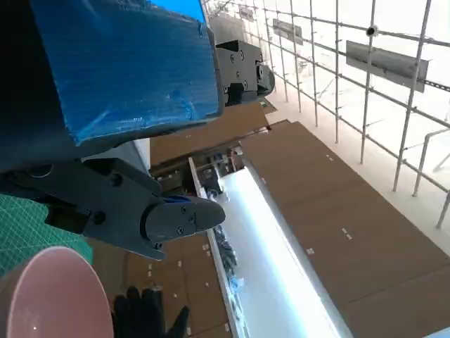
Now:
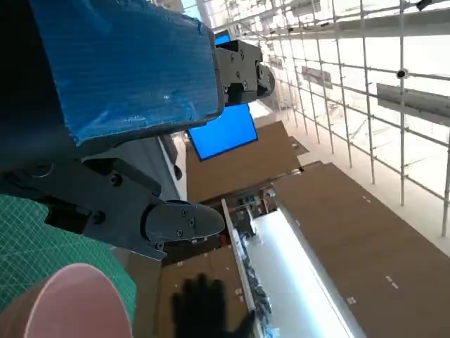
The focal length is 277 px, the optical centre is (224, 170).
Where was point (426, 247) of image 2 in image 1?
[379, 202]
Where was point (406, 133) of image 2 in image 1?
[370, 93]
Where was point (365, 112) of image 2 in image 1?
[334, 70]
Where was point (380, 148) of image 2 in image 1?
[344, 108]
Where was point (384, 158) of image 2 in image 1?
[348, 117]
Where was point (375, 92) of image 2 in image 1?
[344, 50]
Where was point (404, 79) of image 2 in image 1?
[373, 37]
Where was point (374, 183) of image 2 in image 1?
[337, 142]
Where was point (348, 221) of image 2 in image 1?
[311, 178]
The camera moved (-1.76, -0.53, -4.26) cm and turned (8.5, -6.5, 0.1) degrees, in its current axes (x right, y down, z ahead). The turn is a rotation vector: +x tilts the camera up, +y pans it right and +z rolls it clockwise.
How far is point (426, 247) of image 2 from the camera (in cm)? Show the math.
In image 1: (379, 202)
Lens distortion: small
With the camera's turn undone = (379, 202) rotated by (-8.5, 6.5, -0.1) degrees = (429, 249)
Parallax in x = 429 - 426 = 3 px, too small to triangulate
Estimated depth ≈ 231.4 cm
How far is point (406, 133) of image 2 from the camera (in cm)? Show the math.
In image 1: (370, 93)
Lens distortion: small
With the camera's turn undone = (370, 93) rotated by (-8.5, 6.5, -0.1) degrees = (407, 132)
Parallax in x = 407 - 406 = 1 px, too small to triangulate
Estimated depth ≈ 310.9 cm
